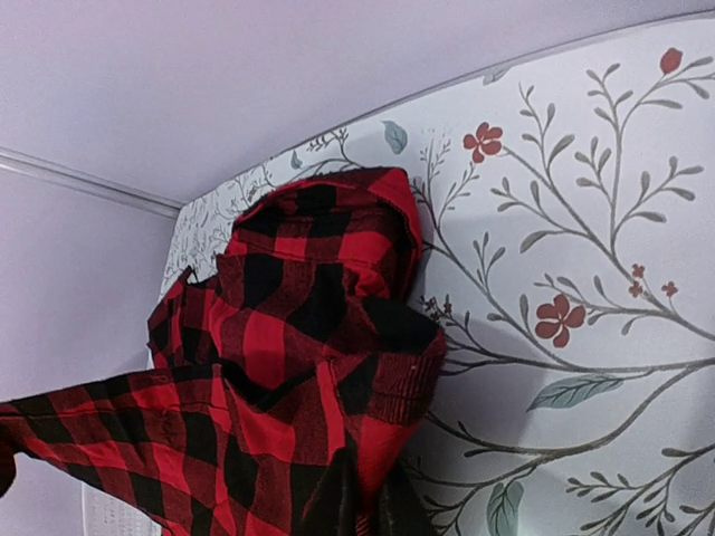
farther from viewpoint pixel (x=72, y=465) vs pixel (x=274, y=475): Pixel (x=72, y=465)
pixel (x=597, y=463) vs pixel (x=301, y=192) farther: Pixel (x=301, y=192)
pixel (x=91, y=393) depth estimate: 23.0 centimeters
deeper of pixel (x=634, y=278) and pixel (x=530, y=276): Pixel (x=530, y=276)
